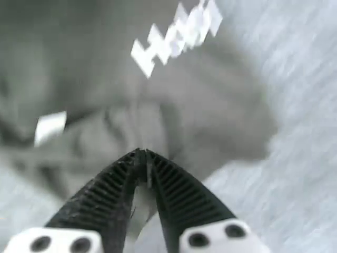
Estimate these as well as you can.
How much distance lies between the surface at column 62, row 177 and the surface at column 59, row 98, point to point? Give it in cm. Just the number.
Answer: 6.8
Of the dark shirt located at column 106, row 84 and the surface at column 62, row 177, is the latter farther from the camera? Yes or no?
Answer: Yes.
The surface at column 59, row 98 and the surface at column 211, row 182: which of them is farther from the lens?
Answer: surface at column 211, row 182
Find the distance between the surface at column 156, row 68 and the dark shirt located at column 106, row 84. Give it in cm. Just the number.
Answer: 3.6
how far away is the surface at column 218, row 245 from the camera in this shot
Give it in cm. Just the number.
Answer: 7.1
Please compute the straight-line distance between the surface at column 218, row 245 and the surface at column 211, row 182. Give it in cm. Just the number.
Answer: 13.2
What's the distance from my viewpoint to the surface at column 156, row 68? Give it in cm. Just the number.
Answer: 16.0
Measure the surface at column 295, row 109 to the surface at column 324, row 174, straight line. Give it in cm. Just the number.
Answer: 6.8
